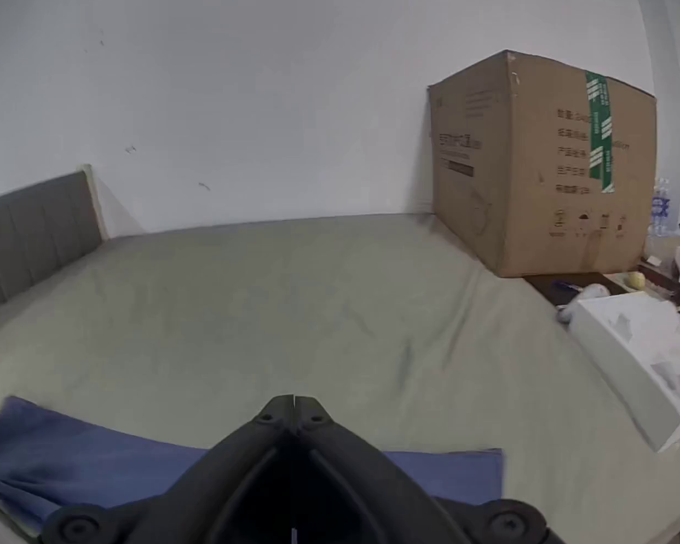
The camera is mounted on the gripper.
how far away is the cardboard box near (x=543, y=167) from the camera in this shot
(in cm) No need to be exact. 57 centimetres or so.
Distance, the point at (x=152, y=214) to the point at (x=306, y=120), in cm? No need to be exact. About 80 centimetres apart.
